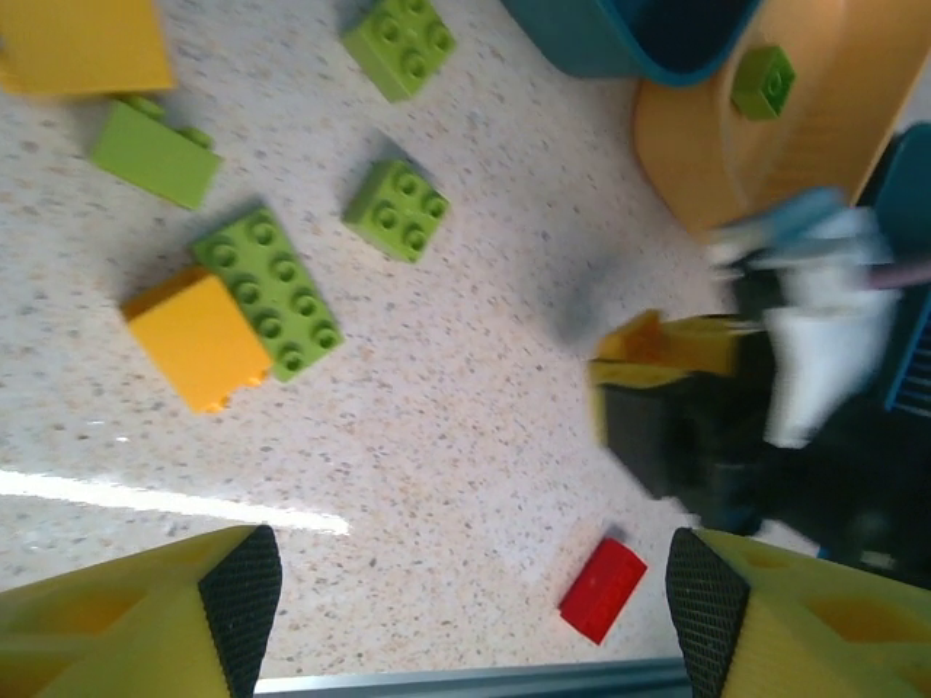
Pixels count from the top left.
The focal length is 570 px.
Is the horizontal gap from the yellow tub at (719, 166) to the left edge bigger than half the image width?
yes

Does the right side of the frame lie nearer to the yellow brick at (192, 327) than the left side does?
no

If this photo were converted to a disparity image with closer points shown lighter, which would be lighter, the yellow brick at (192, 327) or the red lego at (613, 573)?
the yellow brick

Which direction, right or left from the camera's perspective, does the red lego at (613, 573) travel if someone pushes it directly toward the yellow brick at (192, 327)?
left

Would a robot that believes the red lego at (613, 573) is further right than the small light green brick at (402, 42) in this view be mistaken?
no

With y measured upward from the image's bottom edge, which of the red lego at (613, 573) or the yellow brick at (192, 327) comes first when sorting by y descending?
the yellow brick

